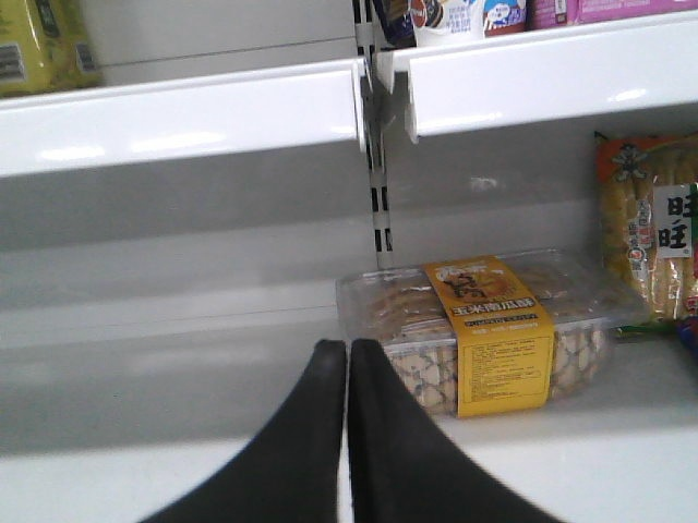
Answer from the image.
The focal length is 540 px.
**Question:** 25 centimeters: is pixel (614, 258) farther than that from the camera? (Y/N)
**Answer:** Y.

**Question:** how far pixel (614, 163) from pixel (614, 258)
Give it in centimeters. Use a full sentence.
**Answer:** distance from pixel (614, 163) to pixel (614, 258) is roughly 9.9 centimeters

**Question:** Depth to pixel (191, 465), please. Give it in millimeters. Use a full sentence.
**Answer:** From where the picture was taken, pixel (191, 465) is about 458 millimeters away.

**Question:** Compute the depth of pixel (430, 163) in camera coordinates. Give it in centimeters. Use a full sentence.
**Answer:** Looking through the camera, pixel (430, 163) is about 59.5 centimeters away.

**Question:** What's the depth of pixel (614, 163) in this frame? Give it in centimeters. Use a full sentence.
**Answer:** Pixel (614, 163) has a depth from the camera of 56.2 centimeters.

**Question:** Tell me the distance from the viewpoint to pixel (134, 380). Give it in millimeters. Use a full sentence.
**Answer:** Looking through the camera, pixel (134, 380) is about 597 millimeters away.

